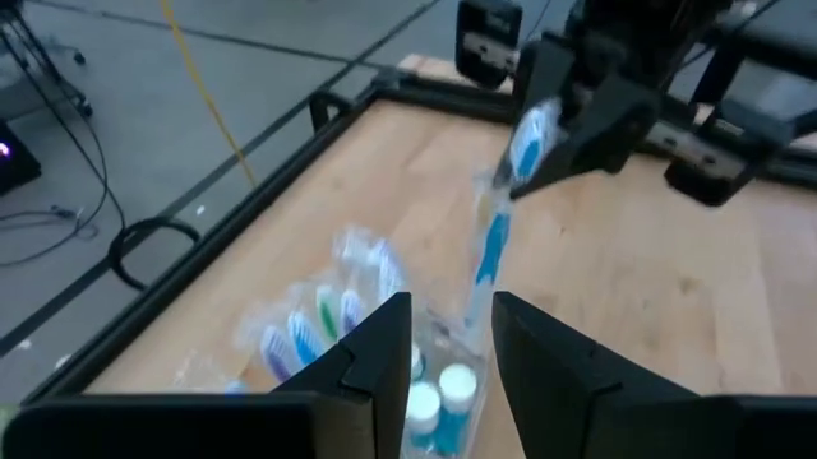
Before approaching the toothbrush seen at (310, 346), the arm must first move fifty-five millimetres to the left and fifty-four millimetres down.
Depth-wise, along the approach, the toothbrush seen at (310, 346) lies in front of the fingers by fifty-nine millimetres.
